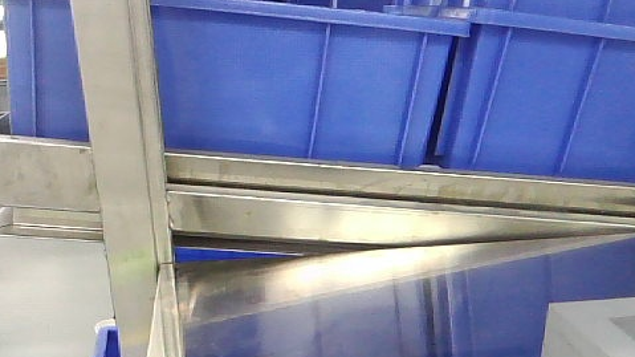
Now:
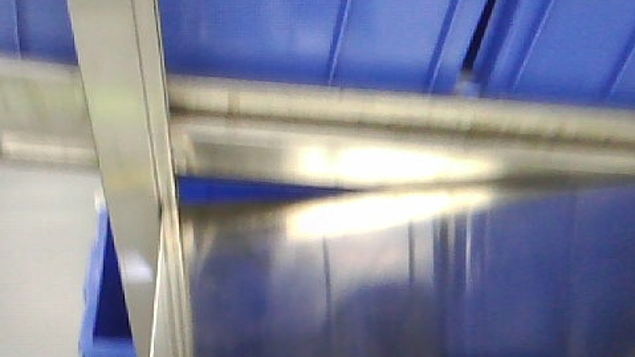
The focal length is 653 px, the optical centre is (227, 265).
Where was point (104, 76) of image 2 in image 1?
[109, 140]
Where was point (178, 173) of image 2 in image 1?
[174, 232]
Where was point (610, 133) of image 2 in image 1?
[566, 201]
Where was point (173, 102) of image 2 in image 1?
[169, 171]
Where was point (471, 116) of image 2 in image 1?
[438, 183]
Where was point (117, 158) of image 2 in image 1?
[119, 217]
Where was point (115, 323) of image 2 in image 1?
out of view
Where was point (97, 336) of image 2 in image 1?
out of view
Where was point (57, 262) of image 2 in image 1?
out of view
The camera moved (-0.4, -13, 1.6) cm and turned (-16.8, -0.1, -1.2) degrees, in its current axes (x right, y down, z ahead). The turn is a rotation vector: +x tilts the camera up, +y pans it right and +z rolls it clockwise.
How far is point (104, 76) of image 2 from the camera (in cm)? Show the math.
Match in image 1: (109, 140)
Lens distortion: small
With the camera's turn undone = (109, 140) rotated by (16.8, 0.1, 1.2) degrees = (102, -80)
Disparity in y = -80 - 76 = -156 px
Pixels from centre = -80 - 265 = -345 px
Depth = (focal length * move down - pixels from centre * move ahead) / disparity = (653 * (-13) - (-345) * 1.6) / (-156) = (-8489 - (-552)) / (-156) = -7937 / (-156) = 50.9 cm
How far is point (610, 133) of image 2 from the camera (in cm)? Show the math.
Match in image 1: (566, 201)
Lens distortion: small
With the camera's turn undone = (566, 201) rotated by (16.8, 0.1, 1.2) degrees = (596, 4)
Disparity in y = 4 - 133 = -129 px
Pixels from centre = 4 - 265 = -261 px
Depth = (focal length * move down - pixels from centre * move ahead) / disparity = (653 * (-13) - (-261) * 1.6) / (-129) = (-8489 - (-417.6)) / (-129) = -8071.4 / (-129) = 62.6 cm
